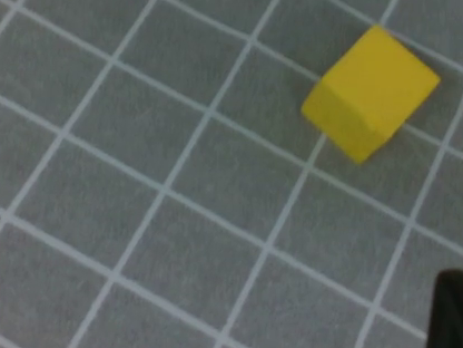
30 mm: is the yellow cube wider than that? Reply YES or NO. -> YES
